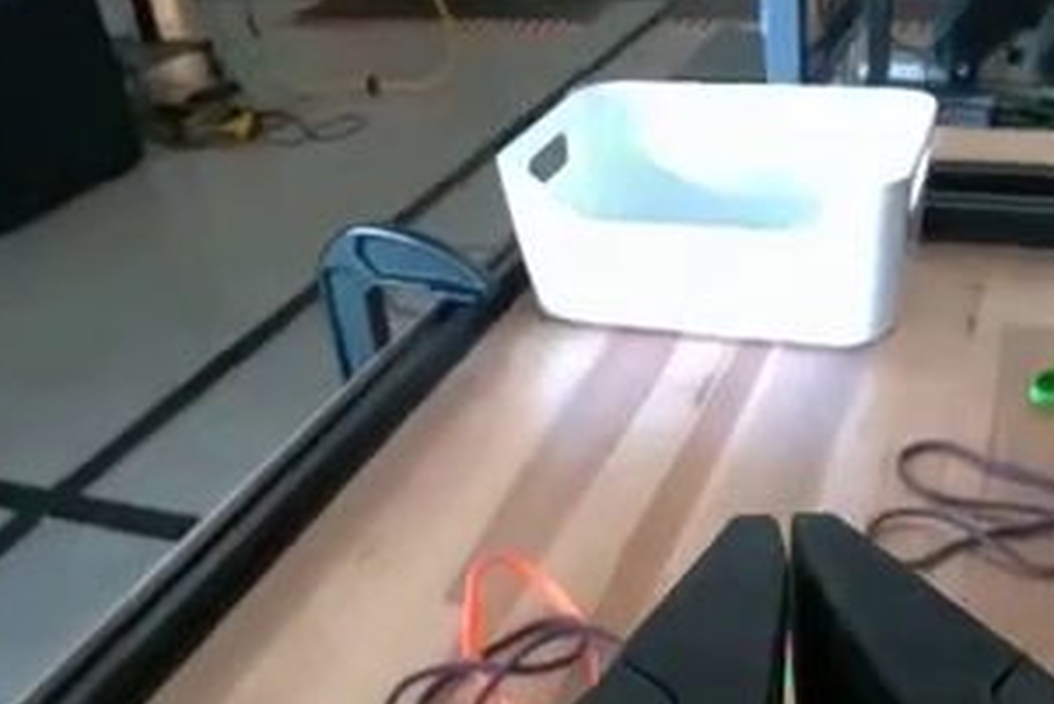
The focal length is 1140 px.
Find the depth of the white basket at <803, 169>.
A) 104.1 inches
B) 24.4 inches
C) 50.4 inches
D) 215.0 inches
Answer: B
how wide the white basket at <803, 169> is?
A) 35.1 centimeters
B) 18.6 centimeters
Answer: B
